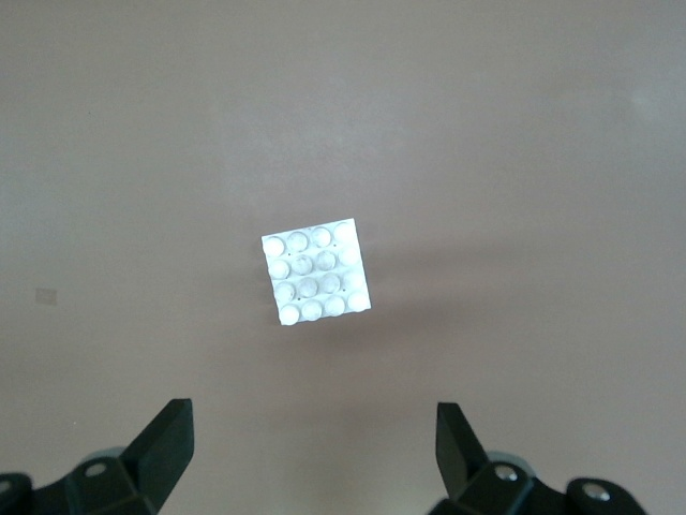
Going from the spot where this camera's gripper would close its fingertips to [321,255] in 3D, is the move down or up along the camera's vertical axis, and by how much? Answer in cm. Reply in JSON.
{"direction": "up", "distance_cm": 6.4}

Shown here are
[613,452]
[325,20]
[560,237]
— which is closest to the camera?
[325,20]

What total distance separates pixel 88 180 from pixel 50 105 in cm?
10.7

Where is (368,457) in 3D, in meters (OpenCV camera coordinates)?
(0.034, 0.296, 0.617)

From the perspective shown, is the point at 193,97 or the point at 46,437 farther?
the point at 46,437

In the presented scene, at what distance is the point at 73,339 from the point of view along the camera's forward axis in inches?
23.32

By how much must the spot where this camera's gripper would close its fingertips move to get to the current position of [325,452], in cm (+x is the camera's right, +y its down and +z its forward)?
(-2.0, 22.8, 45.2)

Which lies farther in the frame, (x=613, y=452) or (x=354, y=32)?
(x=613, y=452)

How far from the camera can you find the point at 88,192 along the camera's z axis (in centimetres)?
56.2

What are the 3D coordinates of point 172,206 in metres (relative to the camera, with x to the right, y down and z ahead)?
(-0.237, -0.072, 0.564)

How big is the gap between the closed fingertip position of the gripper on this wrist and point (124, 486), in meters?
0.077

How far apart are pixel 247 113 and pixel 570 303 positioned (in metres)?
0.516

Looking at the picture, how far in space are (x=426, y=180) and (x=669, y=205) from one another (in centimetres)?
33.5

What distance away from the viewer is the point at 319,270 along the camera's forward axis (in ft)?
1.831

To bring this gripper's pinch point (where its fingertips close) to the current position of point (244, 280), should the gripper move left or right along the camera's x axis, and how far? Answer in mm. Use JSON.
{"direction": "left", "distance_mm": 130}

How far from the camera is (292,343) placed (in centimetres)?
59.3

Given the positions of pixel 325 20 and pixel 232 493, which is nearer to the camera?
pixel 325 20

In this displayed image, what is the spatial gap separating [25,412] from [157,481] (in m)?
0.664

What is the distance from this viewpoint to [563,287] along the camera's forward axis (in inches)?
22.74

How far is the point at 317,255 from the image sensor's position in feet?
1.817

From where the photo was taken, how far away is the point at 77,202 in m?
0.563

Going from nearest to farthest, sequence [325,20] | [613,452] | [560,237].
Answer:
[325,20] → [560,237] → [613,452]

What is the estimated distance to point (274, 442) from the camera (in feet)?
2.015

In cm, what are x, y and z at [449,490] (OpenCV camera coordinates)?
(3.5, 7.8, 13.9)

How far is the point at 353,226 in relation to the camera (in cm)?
55.5

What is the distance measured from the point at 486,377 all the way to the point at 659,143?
394 mm

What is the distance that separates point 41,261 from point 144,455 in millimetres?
592
